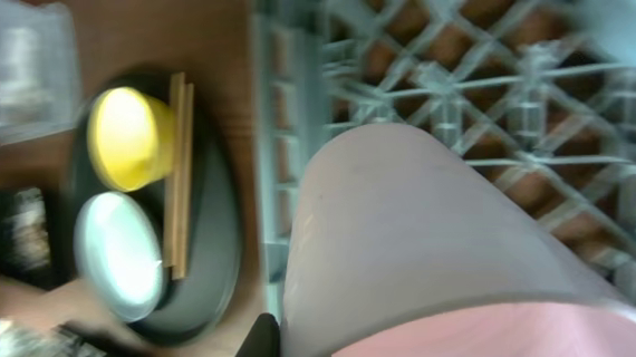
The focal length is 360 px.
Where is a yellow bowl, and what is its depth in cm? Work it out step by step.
Pixel: (132, 135)
Edge pixels: (130, 88), (130, 190)
Apparent size = 190 - 88 = 102 px
Actual size ≈ 12.0 cm
Distance from the camera = focal length · actual size / apparent size = 360 · 12.0 / 102 = 42.4 cm
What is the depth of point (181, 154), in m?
0.411
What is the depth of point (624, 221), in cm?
22.3
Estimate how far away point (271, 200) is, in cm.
26.0
